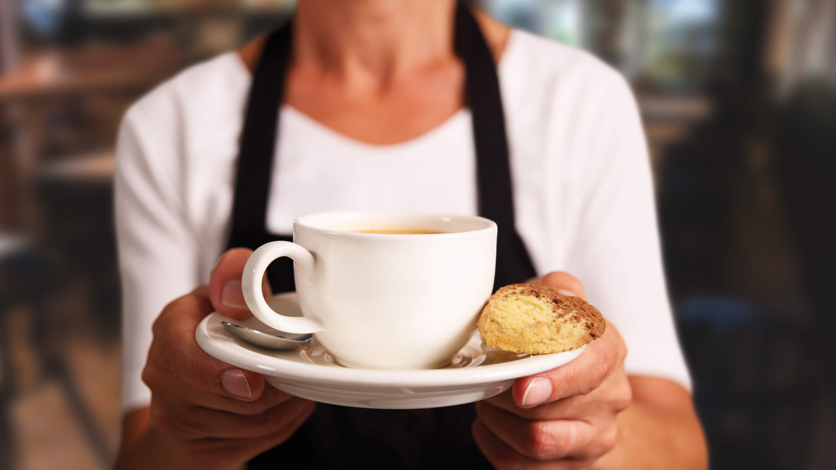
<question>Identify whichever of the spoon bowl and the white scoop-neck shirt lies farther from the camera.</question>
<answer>The white scoop-neck shirt</answer>
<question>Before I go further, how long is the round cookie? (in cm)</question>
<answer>Roughly 5.3 cm</answer>
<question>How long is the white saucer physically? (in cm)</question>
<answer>Roughly 14.7 cm</answer>
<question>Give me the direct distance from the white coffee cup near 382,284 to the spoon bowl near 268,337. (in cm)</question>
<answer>Roughly 6.2 cm</answer>
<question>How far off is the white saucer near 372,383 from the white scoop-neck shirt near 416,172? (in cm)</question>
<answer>Roughly 30.0 cm</answer>
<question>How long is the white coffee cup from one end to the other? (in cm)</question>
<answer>Roughly 10.7 cm</answer>
